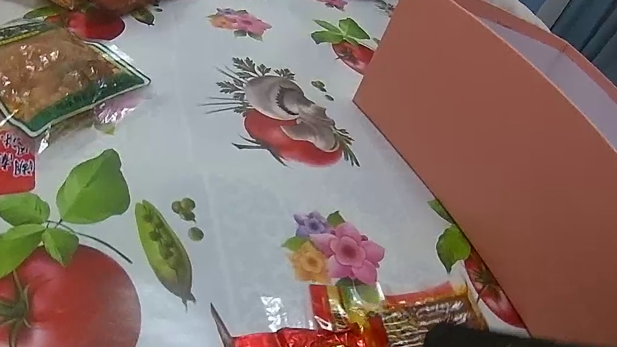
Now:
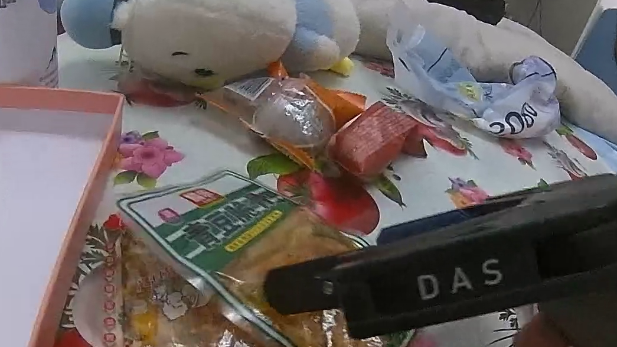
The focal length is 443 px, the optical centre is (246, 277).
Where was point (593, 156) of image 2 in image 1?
hidden
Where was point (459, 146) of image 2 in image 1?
out of view
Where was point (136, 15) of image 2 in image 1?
out of view
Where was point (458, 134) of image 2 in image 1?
out of view
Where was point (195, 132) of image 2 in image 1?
out of view
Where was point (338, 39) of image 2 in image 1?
out of view
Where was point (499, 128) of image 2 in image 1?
out of view
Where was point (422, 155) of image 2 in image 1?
out of view
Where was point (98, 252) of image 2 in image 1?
out of view
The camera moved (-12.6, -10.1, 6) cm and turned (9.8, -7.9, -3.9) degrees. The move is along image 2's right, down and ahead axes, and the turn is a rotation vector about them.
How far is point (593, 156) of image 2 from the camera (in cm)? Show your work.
Same point in image 1: hidden, so can't triangulate
Depth ~ 52.3 cm
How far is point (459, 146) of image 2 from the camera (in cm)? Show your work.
Same point in image 1: out of view, so can't triangulate
Depth ~ 37.4 cm
